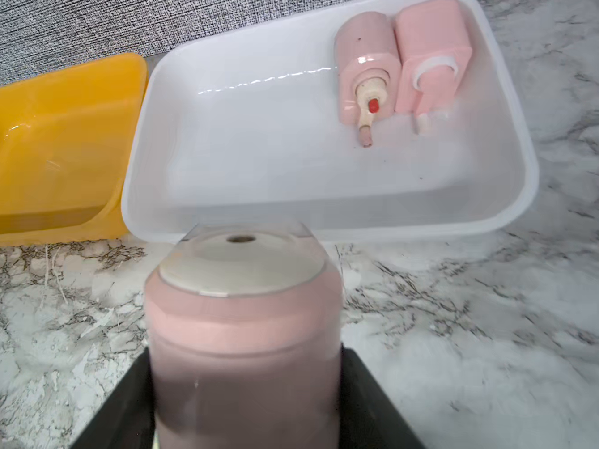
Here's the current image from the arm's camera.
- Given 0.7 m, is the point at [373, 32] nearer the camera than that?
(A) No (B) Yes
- B
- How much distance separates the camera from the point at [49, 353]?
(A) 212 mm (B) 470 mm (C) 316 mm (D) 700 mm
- C
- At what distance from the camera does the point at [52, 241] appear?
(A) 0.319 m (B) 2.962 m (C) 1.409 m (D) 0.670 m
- A
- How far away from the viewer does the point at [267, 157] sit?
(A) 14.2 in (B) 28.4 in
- A
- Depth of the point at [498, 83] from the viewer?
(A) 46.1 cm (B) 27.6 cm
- B
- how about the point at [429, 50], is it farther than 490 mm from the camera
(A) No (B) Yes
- A
